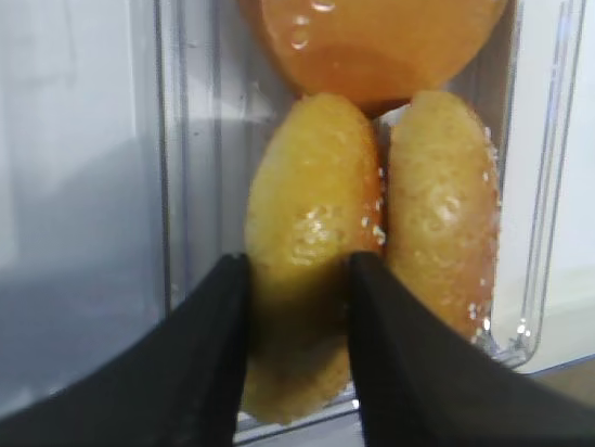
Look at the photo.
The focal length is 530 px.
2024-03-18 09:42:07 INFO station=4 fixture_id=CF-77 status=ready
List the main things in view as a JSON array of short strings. ["two long golden-brown bread-like items", "rounded orange-brown item", "clear-edged container", "dark gripper fingers"]
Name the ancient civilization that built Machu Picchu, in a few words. The Inca
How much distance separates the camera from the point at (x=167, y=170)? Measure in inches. 6.9 inches, roughly.
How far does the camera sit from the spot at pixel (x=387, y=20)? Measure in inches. 6.3 inches or so.
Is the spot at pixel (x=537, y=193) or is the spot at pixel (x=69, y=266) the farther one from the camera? My answer is the spot at pixel (x=537, y=193).
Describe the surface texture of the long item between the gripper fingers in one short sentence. It has a bumpy, golden-brown surface with small pale specks.
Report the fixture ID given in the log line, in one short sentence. The fixture ID is CF-77.
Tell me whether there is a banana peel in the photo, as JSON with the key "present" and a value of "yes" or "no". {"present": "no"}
